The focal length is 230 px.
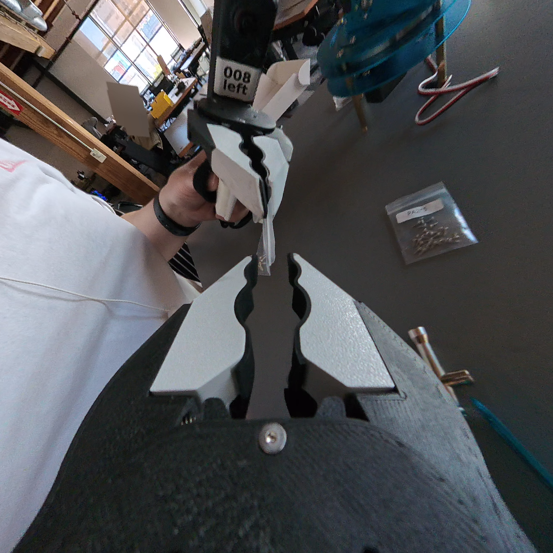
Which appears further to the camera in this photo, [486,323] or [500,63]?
[500,63]

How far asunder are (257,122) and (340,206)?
4.25 inches

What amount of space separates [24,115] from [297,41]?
3.35 m

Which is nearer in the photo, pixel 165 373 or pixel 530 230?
pixel 165 373

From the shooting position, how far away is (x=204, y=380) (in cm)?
6.6

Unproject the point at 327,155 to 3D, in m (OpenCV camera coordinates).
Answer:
(0.060, -0.144, 0.275)

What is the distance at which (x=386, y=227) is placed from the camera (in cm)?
18.9

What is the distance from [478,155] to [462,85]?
72mm

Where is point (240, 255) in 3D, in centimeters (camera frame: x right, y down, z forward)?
(-4.4, -2.5, 28.6)

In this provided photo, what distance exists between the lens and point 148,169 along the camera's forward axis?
4.92 m

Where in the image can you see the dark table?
(344,191)

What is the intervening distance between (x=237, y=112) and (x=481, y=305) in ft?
0.79

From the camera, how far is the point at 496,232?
0.470ft

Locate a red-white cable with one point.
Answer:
(446, 90)

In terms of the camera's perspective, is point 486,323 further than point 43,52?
No

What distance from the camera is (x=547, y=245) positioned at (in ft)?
0.42

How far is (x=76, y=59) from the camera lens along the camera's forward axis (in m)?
4.99

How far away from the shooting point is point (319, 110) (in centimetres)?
33.3

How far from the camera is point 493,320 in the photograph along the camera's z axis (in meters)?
0.13

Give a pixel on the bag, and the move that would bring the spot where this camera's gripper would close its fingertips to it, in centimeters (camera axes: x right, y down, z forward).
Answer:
[267, 242], offset (-0.4, -0.8, -0.5)
